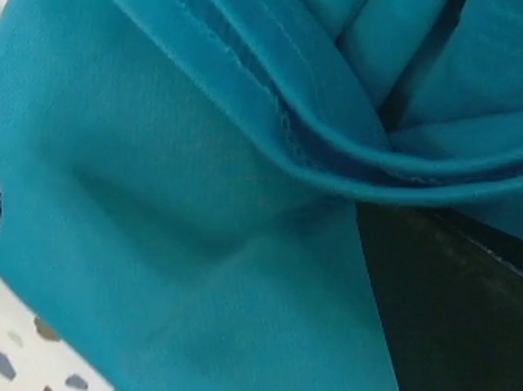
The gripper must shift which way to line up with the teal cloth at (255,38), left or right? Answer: Right
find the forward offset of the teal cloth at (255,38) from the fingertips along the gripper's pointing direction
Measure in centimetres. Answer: 0.9 cm
